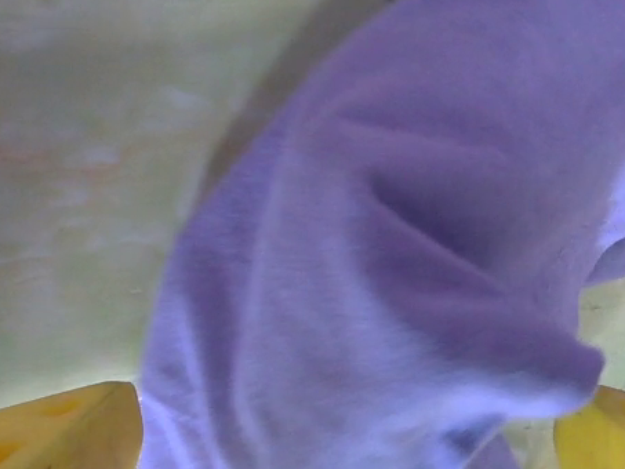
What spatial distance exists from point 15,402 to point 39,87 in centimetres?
7.5

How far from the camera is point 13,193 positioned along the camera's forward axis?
0.13 metres

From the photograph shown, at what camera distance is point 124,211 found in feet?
0.44

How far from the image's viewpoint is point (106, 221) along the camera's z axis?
134 millimetres

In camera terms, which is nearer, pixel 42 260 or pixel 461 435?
pixel 461 435

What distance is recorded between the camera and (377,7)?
0.476 feet

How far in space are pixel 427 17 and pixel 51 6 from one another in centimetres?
8.6

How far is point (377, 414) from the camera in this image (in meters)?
0.09

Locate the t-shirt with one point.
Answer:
(451, 224)

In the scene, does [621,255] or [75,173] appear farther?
[621,255]

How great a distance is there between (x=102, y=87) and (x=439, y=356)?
10.1 cm

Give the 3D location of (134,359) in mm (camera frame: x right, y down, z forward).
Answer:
(-44, 31, 140)

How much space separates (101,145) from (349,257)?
0.07 m

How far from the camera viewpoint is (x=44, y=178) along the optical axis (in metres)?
0.13

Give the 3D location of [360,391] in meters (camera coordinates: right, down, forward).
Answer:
(0.008, 0.025, 0.089)

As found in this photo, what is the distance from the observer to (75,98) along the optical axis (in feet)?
0.42

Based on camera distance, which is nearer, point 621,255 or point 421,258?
point 421,258

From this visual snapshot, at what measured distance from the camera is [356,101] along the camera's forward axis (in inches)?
4.03
